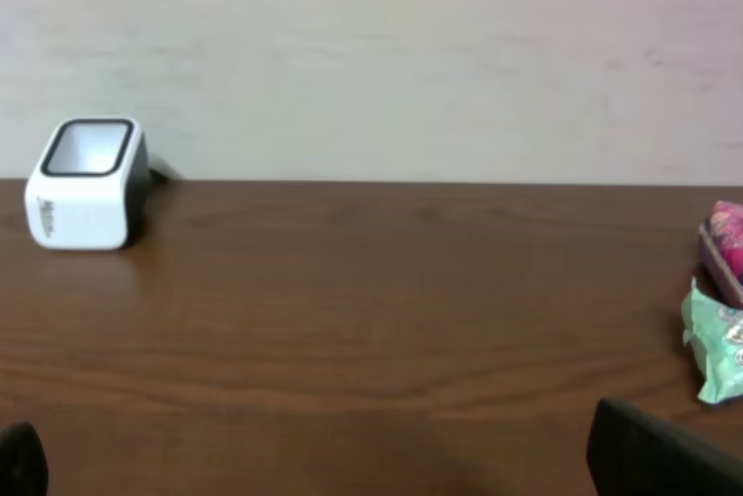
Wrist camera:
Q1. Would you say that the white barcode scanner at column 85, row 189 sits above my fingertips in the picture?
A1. Yes

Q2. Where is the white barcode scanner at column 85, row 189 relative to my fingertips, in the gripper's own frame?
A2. Left 185 mm / down 62 mm / forward 367 mm

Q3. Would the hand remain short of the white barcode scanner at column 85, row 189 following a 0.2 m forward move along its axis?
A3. Yes

